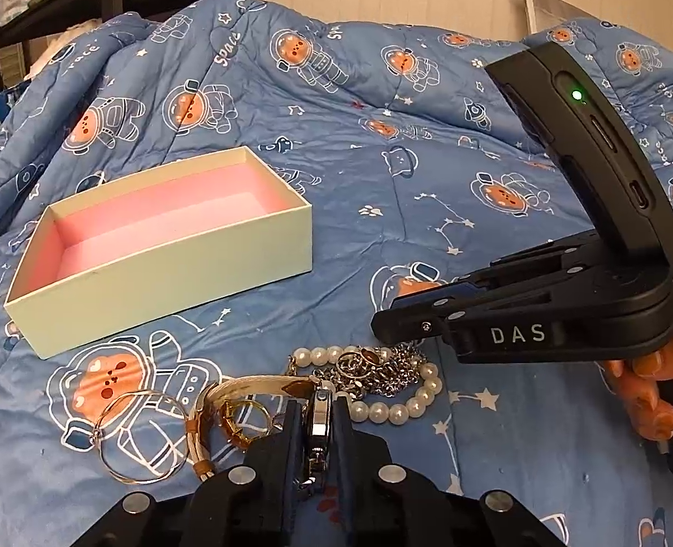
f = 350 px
The range from the camera to the point at (115, 347) is 0.170 m.
The estimated distance from the point at (596, 481) to the point at (326, 242) is 0.245 m.
The point at (119, 289) and the point at (322, 104) sit about 0.464 m from each other.
The point at (271, 545) is at a depth of 0.058 m.
In this image, the depth of the point at (322, 104) is roughly 0.522 m.
Given the point at (422, 526) and the point at (596, 481), the farther one from the lens is the point at (596, 481).
In this image, the depth of the point at (326, 242) is roughly 0.271 m.
The distance separating the point at (271, 545) and the point at (422, 526) is roughly 0.034 m.
